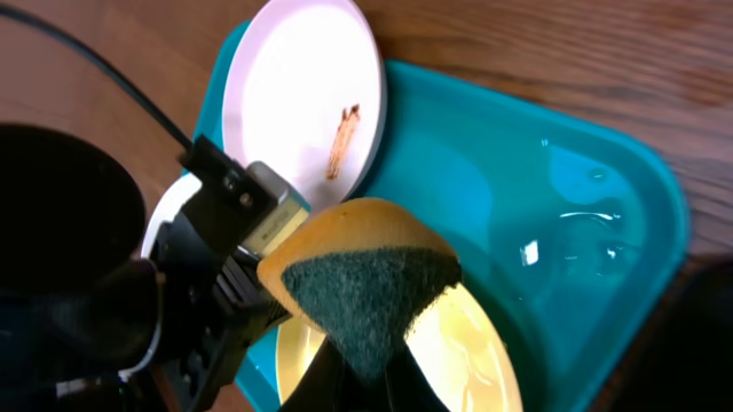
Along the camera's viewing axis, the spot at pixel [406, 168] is 0.258 meters out.
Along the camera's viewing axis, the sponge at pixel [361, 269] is 0.074 meters out.
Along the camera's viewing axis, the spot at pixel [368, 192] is 0.277 meters out.
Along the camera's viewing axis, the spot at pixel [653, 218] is 0.169 meters out.
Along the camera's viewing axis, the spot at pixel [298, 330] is 0.295 meters out.
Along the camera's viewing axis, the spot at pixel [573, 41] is 0.202 meters out.
